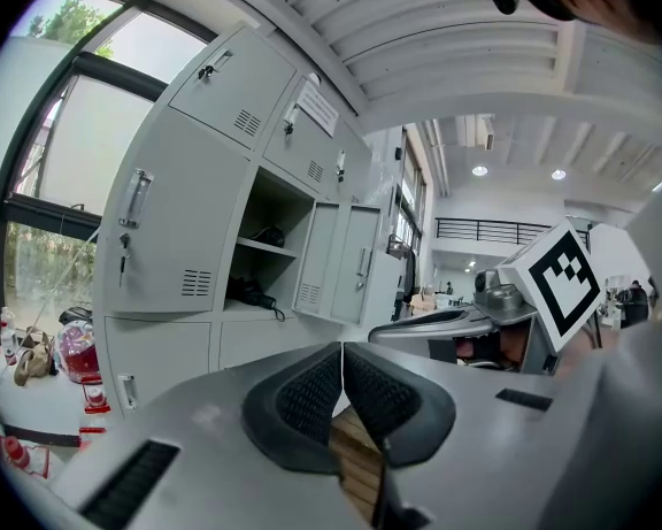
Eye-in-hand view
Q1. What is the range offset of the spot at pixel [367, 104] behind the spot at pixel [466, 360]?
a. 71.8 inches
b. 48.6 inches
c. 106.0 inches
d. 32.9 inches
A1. b

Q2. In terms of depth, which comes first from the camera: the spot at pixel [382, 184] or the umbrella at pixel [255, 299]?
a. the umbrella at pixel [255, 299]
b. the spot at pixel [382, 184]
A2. a

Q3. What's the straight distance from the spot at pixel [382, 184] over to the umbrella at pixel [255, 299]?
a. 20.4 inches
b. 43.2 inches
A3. b

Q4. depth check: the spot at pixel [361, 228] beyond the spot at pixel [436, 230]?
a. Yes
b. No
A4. b

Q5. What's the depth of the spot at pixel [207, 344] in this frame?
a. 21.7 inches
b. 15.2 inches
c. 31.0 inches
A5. b

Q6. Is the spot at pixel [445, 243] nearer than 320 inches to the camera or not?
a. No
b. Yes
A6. b

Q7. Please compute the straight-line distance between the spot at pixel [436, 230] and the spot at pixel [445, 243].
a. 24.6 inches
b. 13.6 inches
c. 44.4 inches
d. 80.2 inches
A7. a

